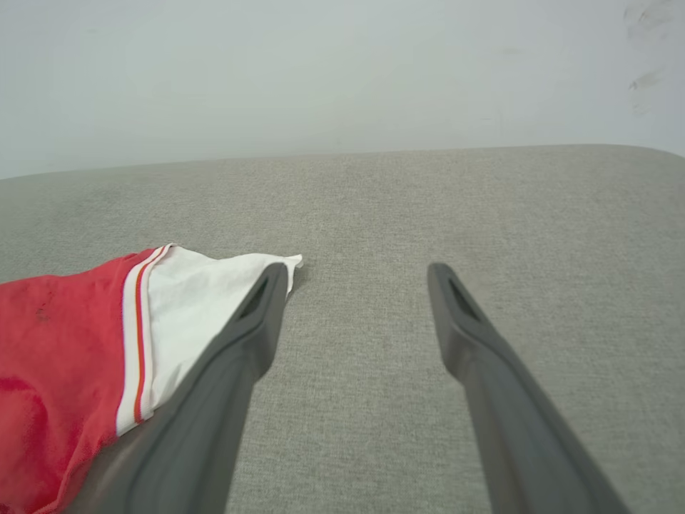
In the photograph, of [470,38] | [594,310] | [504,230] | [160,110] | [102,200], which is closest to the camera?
[594,310]

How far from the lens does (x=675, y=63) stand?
46.6 centimetres

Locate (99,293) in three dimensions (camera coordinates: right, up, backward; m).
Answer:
(-0.176, -0.026, -0.255)

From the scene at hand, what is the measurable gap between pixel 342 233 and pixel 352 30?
1.211 ft

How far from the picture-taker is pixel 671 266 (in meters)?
0.25

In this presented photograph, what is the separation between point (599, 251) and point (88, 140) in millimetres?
854

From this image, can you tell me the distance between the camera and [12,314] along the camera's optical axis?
0.24 m

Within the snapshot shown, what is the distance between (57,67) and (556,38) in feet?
2.67

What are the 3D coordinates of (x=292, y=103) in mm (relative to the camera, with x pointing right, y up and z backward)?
(-83, 258, -586)

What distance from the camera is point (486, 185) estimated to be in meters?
0.34

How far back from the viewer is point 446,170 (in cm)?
38.0

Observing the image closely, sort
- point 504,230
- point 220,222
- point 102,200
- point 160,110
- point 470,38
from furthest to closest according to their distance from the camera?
1. point 160,110
2. point 470,38
3. point 102,200
4. point 220,222
5. point 504,230

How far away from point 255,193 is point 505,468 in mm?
360

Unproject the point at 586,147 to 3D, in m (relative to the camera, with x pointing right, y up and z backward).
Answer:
(0.299, 0.135, -0.411)

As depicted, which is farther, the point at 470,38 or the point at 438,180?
the point at 470,38

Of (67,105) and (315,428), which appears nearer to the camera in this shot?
(315,428)

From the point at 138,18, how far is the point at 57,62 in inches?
7.61

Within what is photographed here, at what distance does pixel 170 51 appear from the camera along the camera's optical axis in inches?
21.89

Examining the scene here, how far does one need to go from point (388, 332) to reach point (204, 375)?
0.563ft

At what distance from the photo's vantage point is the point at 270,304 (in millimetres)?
90

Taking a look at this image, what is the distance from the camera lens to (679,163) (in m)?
0.37

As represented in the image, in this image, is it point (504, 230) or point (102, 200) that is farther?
point (102, 200)

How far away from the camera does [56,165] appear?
2.434ft
